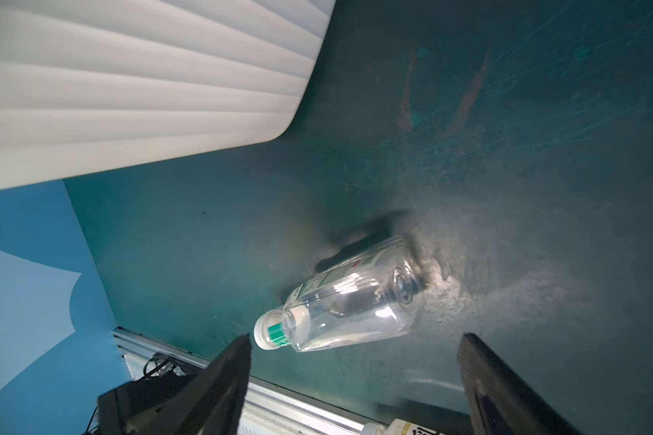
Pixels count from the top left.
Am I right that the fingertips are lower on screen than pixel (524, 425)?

No.

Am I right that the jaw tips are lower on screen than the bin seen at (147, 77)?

Yes.

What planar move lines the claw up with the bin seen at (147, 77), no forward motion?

Go 9.7 cm to the left and 8.9 cm up.

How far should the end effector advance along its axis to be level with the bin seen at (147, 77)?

Still 7.0 cm.

